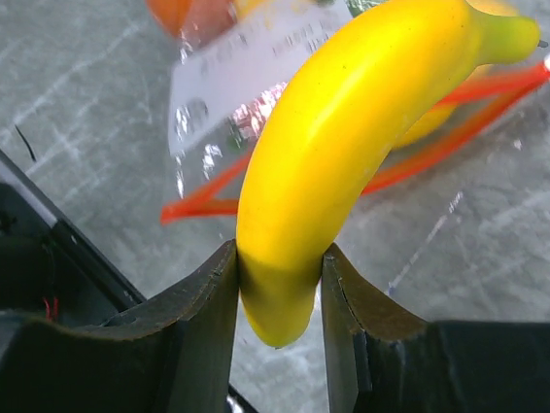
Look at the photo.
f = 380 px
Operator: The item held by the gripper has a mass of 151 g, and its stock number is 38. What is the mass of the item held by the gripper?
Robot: 151 g
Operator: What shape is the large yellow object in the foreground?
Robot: It is long and gently curved, with narrower ends.
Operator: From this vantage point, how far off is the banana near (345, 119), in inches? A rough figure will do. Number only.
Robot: 4
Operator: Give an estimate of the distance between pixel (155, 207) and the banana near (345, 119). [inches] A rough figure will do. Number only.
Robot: 10
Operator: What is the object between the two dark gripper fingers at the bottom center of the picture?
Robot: It is a yellow banana.
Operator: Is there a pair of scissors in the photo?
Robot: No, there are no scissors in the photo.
